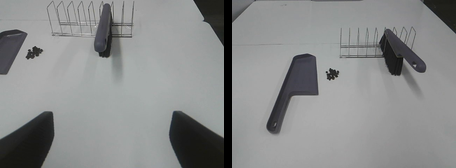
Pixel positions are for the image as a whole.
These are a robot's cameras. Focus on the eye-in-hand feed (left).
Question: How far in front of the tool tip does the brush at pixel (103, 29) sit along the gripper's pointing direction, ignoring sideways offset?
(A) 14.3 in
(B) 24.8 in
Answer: (A)

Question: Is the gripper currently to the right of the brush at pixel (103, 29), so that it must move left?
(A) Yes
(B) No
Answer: (A)

